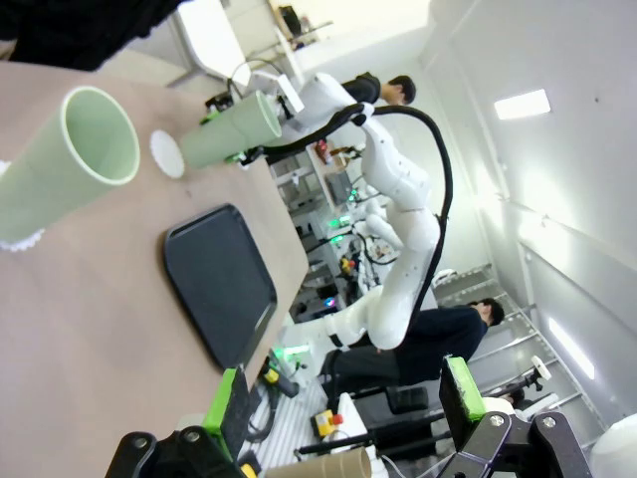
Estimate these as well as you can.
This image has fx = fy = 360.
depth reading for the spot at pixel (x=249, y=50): 13.4 feet
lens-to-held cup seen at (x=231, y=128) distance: 1.9 feet
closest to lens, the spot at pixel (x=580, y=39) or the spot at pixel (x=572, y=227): The spot at pixel (x=580, y=39)
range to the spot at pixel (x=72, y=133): 0.8 feet
